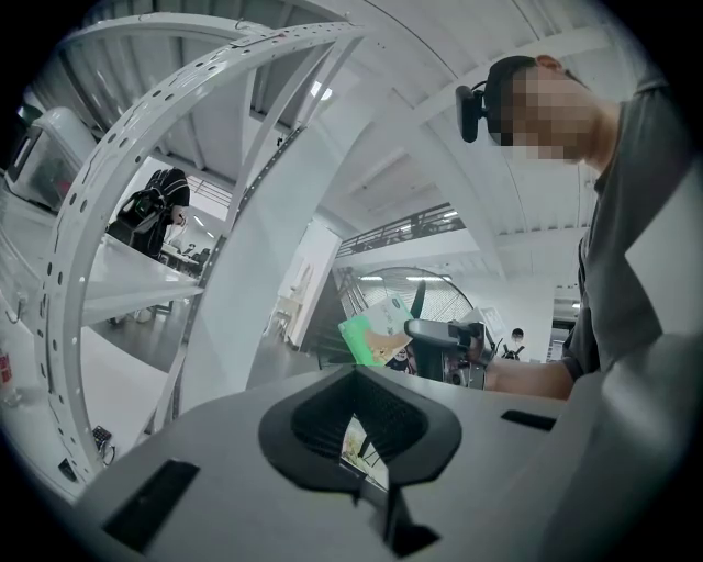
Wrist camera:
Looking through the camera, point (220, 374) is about 43cm away.
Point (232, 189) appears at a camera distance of 53cm.
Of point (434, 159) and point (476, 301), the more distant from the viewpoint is point (476, 301).
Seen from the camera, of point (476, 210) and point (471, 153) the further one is point (476, 210).
